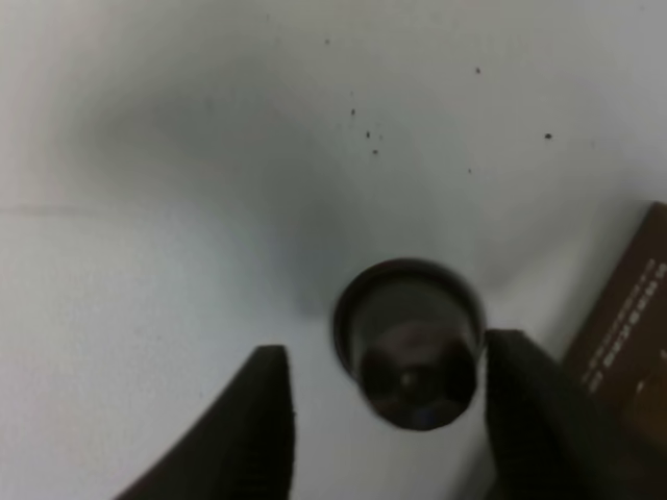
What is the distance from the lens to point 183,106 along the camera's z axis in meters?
0.140

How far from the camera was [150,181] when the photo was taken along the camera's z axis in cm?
14.3

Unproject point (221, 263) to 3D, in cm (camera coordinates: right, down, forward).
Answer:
(-2.6, 0.2, 14.8)

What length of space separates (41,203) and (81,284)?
0.067 ft

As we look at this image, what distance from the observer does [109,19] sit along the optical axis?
13.6 cm

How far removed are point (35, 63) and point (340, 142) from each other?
0.068 metres

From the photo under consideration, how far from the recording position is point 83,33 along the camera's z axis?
136 millimetres

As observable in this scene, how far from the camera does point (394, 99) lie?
14.1cm

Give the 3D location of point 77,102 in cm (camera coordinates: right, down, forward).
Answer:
(-5.5, -3.3, 13.9)

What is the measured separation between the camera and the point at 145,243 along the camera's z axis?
0.146 m

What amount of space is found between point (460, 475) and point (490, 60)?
10.0cm

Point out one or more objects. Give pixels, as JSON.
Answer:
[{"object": "small dark brown capsule", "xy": [409, 338]}]

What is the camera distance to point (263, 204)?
0.477 feet

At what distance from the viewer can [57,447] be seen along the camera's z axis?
154mm

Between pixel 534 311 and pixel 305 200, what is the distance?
6.1 centimetres
